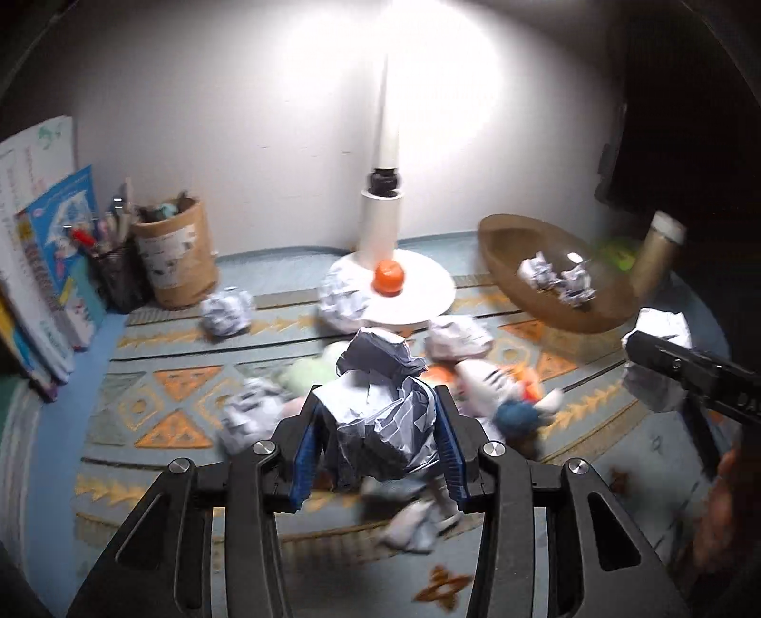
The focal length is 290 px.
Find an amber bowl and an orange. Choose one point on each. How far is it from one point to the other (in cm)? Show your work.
Amber bowl: at (508, 239), depth ≈ 45.3 cm
Orange: at (389, 275), depth ≈ 32.2 cm
Offset across the image ≈ 22.9 cm
Depth offset = 45.3 - 32.2 = 13.1 cm
Straight-line distance = sqrt(offset across the image^2 + depth offset^2) = sqrt(22.9^2 + 13.1^2) = 26.4 cm
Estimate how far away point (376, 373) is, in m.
0.105
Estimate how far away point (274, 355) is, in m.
0.279
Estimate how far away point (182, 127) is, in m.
0.246
